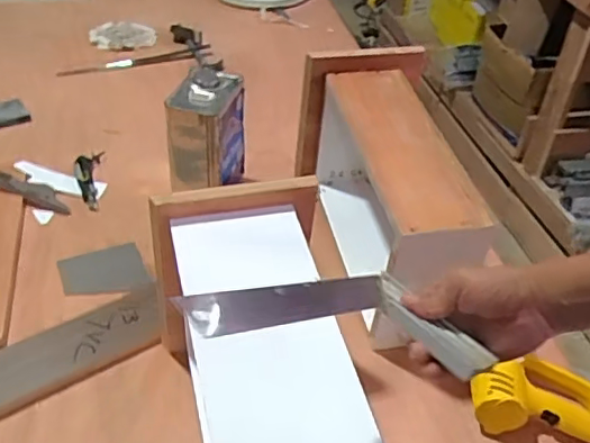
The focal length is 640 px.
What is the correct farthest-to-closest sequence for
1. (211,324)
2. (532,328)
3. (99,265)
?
(99,265) > (532,328) > (211,324)

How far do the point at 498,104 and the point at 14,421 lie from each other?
62.62 inches

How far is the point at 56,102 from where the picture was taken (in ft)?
5.09

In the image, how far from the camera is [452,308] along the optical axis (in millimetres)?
561

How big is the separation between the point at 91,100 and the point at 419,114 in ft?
2.97

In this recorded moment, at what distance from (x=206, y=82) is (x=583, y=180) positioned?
3.343 ft

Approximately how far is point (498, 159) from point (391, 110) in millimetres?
979

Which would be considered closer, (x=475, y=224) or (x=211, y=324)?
(x=211, y=324)

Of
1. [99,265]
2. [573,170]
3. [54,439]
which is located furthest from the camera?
[573,170]

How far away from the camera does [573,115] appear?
171.9cm

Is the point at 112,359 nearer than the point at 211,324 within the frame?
No

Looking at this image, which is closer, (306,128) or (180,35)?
(306,128)

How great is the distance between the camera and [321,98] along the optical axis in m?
1.15

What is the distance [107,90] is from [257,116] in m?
0.42

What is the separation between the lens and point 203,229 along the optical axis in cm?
79.4

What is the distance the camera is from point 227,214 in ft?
2.68

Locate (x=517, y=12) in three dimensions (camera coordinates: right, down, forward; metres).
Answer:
(0.629, -0.590, 1.836)

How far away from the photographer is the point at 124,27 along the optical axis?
6.007 ft

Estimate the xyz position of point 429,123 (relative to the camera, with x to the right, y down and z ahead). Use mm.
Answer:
(216, -158, 1037)

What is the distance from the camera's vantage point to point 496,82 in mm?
1953

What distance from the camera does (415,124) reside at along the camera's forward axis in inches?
41.37

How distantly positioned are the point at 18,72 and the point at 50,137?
26.9 cm

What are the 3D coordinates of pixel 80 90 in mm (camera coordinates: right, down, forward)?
(-551, -336, 1626)
